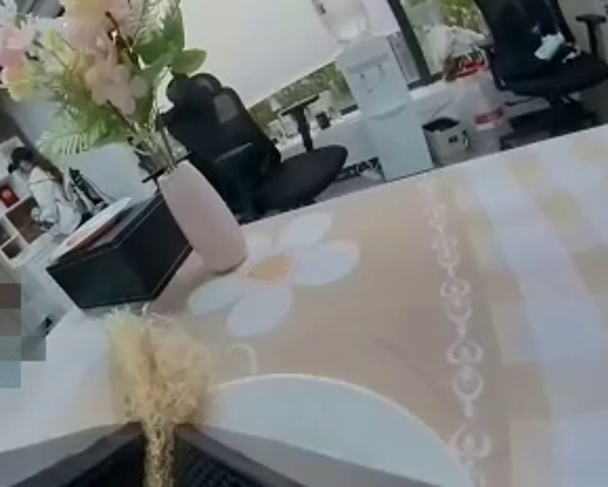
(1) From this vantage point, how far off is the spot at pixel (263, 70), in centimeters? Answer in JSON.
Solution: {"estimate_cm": 227.4}
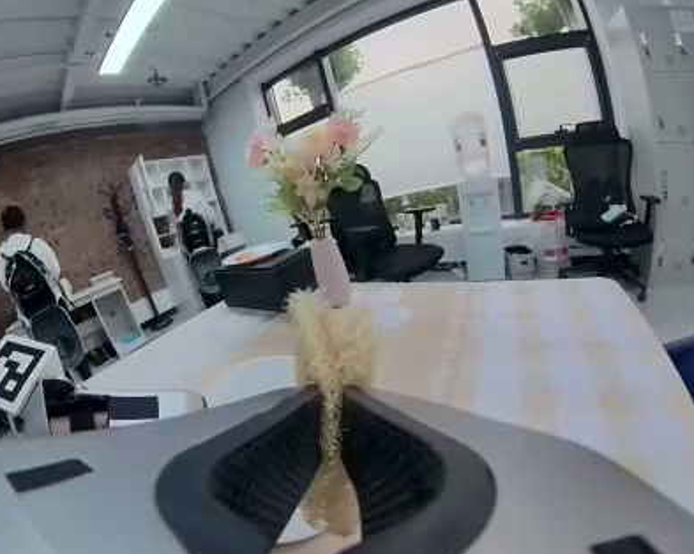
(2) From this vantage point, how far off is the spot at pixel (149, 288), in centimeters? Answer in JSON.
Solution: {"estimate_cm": 258.1}
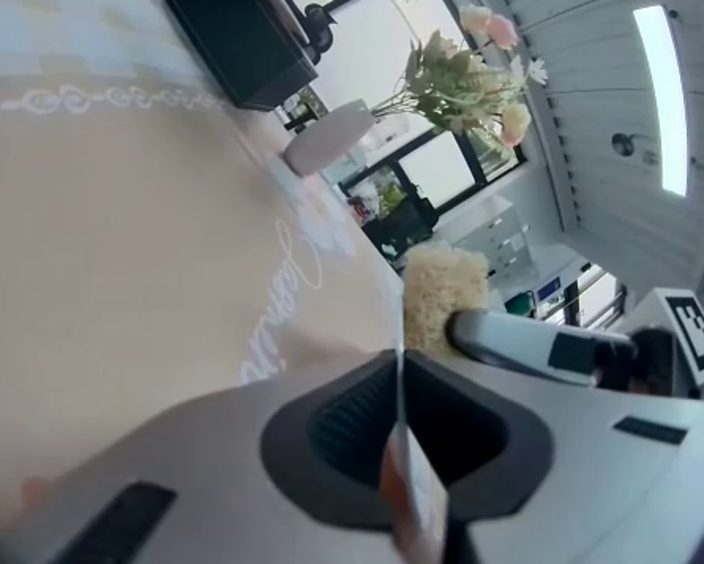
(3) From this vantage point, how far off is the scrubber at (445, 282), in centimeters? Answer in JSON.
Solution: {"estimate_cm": 12.9}
